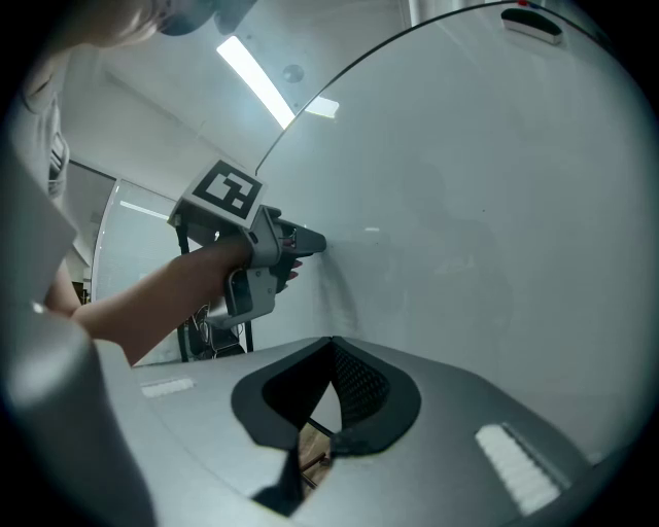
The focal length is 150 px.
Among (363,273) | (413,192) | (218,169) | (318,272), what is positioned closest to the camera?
(218,169)

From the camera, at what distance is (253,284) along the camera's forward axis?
0.470 ft

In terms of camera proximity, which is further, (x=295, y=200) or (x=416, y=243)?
(x=295, y=200)

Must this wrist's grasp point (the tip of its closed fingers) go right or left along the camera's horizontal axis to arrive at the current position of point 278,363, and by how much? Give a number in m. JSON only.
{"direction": "left", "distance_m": 0.019}

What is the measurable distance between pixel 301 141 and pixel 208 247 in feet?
1.30

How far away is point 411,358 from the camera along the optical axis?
0.07 metres

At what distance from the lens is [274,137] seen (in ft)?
6.21

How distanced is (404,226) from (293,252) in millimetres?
139

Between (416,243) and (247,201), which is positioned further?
(416,243)

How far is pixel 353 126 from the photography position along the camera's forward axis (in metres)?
0.23

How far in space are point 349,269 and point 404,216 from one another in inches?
4.11

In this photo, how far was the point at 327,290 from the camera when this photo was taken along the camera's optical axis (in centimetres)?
25.5

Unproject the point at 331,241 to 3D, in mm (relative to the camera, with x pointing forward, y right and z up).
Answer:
(257, 0, 33)

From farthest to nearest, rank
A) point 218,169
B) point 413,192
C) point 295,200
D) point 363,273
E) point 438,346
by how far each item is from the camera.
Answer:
point 295,200 → point 363,273 → point 413,192 → point 438,346 → point 218,169

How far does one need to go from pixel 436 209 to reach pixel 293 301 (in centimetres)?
29.8

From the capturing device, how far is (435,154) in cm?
14.5

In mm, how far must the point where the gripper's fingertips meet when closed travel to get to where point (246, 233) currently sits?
106

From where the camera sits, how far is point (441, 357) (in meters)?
0.13

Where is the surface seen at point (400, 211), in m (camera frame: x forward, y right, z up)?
(0.178, 0.086, 0.062)

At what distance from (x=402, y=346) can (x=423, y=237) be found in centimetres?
13.1

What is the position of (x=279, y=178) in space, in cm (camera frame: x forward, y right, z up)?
(42.3, -15.4, 25.0)

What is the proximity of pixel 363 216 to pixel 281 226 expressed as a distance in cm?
11.5

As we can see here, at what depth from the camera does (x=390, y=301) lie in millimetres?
181

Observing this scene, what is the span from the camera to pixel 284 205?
380 mm

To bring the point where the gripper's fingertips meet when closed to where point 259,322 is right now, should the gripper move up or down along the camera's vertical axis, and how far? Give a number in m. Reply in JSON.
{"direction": "down", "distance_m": 0.145}

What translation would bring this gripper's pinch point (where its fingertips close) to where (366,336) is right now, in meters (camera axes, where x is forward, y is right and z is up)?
(0.094, 0.056, -0.051)
